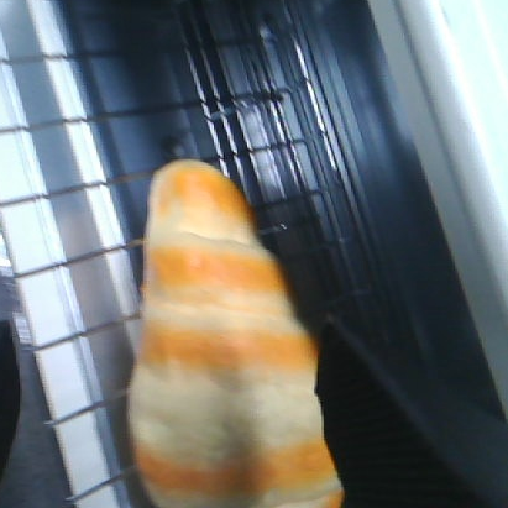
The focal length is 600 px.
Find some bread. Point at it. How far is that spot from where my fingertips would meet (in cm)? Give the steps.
Where the fingertips would meet: pixel (179, 362), depth ≈ 11.7 cm
Bread: pixel (224, 406), depth ≈ 17.3 cm
Ahead = object depth - fingertip depth = 17.3 - 11.7 = 5.6 cm
Right of the fingertips ≈ 1.3 cm
Down from the fingertips ≈ 2.7 cm
Total distance = sqrt(ahead^2 + right^2 + down^2) = sqrt(5.6^2 + 1.3^2 + 2.7^2) = 6.4 cm
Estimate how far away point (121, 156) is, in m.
0.259
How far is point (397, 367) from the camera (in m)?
0.091
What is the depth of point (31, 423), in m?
0.253
